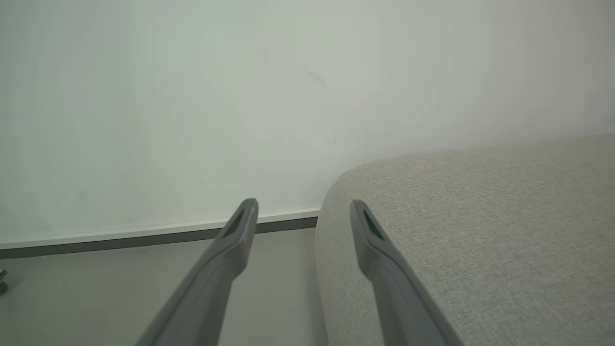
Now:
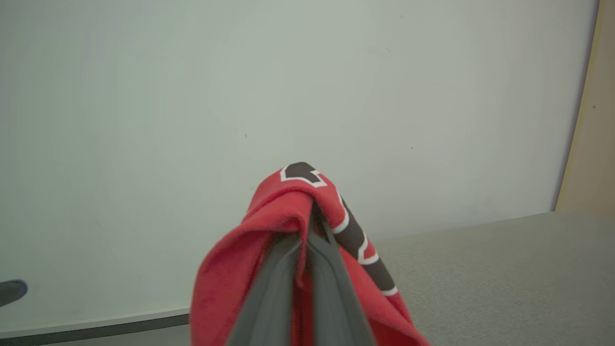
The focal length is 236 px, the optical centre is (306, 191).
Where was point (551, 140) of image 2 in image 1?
out of view
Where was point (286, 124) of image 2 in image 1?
out of view
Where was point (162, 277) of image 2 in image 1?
[204, 183]
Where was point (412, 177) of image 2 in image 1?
[545, 56]
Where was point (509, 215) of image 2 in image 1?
out of view
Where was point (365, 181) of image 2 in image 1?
[476, 58]
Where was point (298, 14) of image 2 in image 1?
out of view
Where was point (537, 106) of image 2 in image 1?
out of view
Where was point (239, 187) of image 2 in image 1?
[290, 63]
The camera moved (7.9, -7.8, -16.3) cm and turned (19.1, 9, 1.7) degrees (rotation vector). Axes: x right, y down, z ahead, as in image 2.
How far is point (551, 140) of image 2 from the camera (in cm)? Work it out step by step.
Same point in image 1: out of view, so can't triangulate
Depth ≈ 92.4 cm
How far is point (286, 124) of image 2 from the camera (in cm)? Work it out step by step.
Same point in image 1: out of view, so can't triangulate
Depth ≈ 67.0 cm
